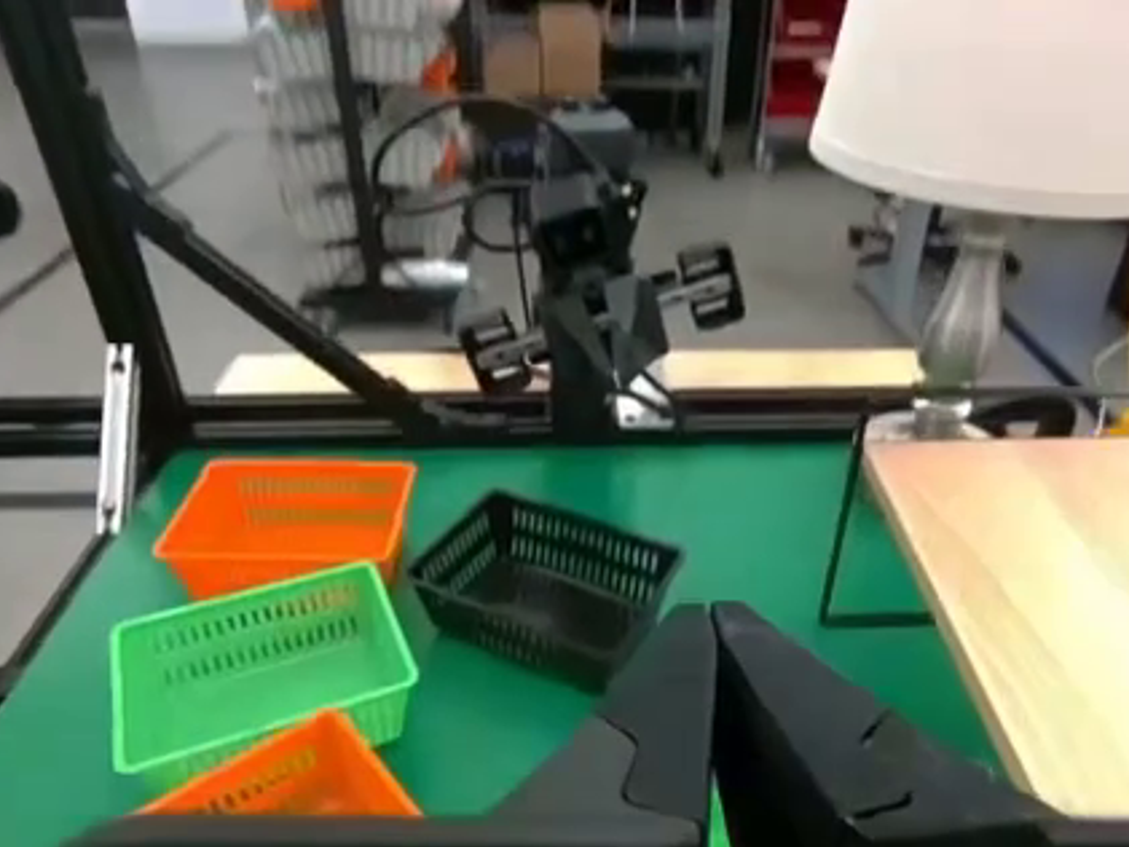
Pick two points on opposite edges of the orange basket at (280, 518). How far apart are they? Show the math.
Physical size: about 15.6 cm
Edge pixels: (167, 529), (400, 529)
Size in pixels = 400 - 167 = 233 px
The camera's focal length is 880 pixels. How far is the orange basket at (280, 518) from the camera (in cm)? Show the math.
Distance from the camera = focal length * physical size / size in pixels = 880 * 15.6 / 233 = 58.9 cm
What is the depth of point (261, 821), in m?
0.035
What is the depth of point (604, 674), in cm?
52.2
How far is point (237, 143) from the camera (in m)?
4.232
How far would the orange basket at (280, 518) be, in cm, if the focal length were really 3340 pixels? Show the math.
Distance from the camera = focal length * physical size / size in pixels = 3340 * 15.6 / 233 = 223.6 cm
